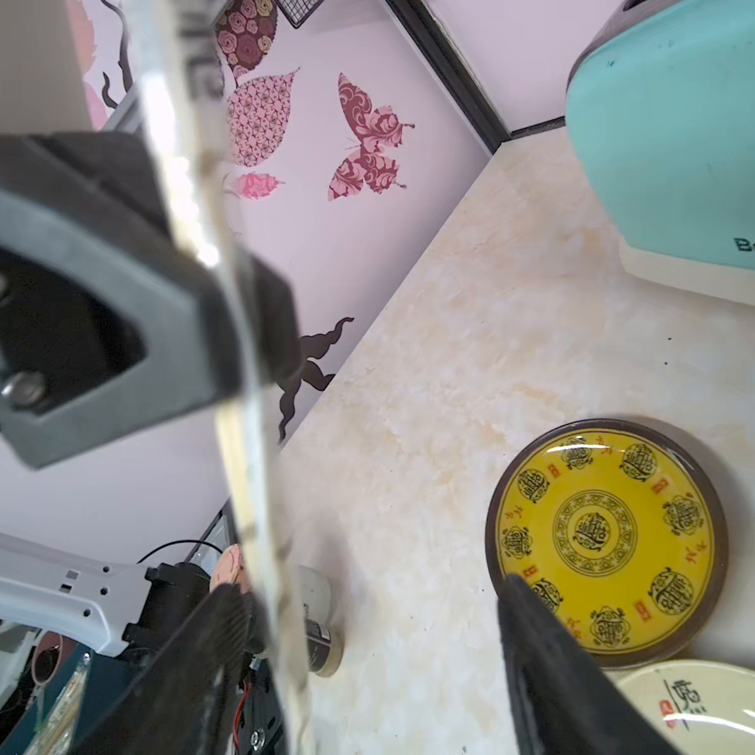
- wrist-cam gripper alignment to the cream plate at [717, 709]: 0.165 meters to the right; 0.139 meters down
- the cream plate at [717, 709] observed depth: 0.201 meters
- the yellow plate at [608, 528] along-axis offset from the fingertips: 0.145 meters
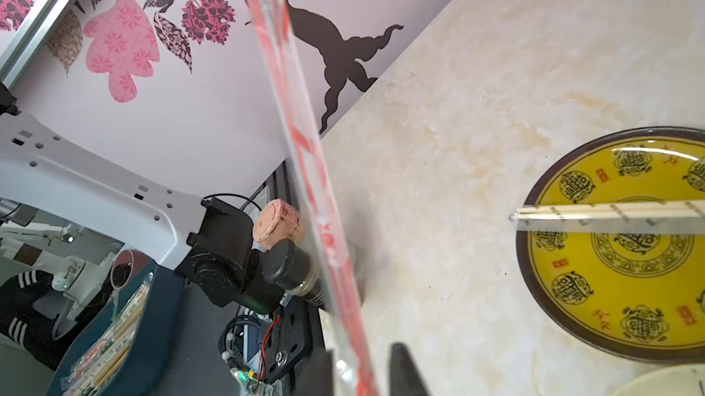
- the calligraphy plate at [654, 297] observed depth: 0.218 meters
